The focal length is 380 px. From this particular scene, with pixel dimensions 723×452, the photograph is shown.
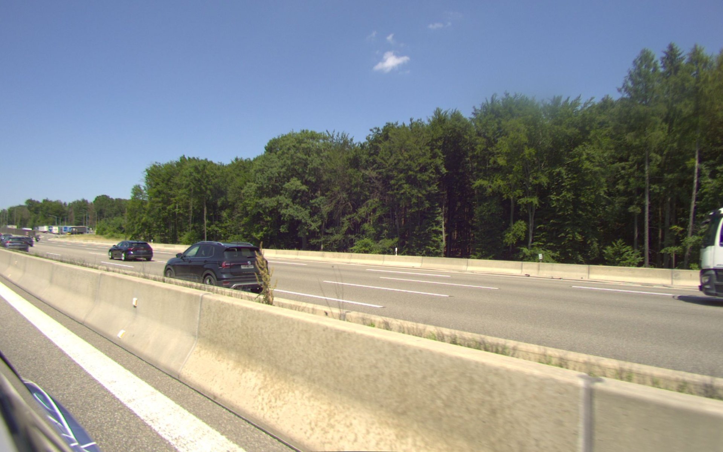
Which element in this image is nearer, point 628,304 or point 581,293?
point 628,304

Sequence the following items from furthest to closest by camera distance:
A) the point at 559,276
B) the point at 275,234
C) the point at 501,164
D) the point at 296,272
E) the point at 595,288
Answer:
the point at 275,234
the point at 501,164
the point at 559,276
the point at 595,288
the point at 296,272

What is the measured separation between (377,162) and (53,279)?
60425 millimetres

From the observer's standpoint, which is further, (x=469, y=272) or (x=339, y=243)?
(x=339, y=243)

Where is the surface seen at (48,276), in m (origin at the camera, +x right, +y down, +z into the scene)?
(-6.95, 1.14, 8.48)

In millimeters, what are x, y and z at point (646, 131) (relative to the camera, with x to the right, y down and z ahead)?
(29365, -9136, 37918)

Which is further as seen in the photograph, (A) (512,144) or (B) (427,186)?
(B) (427,186)

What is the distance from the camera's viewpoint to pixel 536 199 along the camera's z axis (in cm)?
4688

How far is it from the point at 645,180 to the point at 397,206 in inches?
1236

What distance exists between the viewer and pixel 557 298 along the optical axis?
12174 millimetres

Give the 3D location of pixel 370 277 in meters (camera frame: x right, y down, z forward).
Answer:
(0.77, 2.64, 19.52)

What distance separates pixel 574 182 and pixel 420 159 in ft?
63.5

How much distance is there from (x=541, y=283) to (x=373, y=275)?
8.42 metres

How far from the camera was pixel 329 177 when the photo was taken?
61.8 m

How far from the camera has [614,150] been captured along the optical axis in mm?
49821

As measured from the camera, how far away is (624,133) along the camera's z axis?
48.0m

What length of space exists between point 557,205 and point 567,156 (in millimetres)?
7497

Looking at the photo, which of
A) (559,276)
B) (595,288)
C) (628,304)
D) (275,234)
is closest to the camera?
(628,304)

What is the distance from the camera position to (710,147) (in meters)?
41.6

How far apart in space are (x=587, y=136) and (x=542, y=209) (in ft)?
37.8

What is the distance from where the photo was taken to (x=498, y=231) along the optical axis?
174 ft

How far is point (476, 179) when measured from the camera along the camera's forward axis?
60.1 meters

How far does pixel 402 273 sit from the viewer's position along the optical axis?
2249cm
